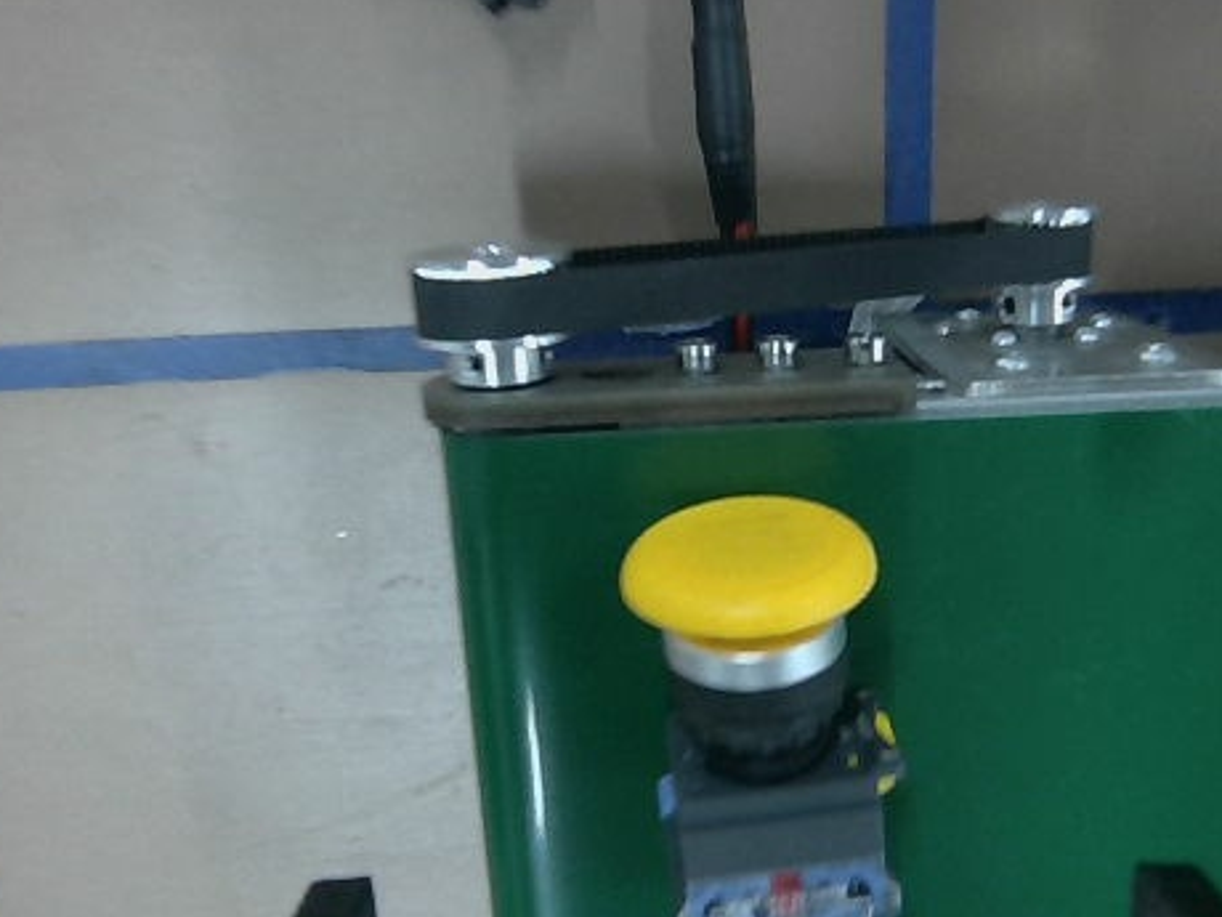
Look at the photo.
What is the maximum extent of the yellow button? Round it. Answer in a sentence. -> I make the yellow button about 4 cm.
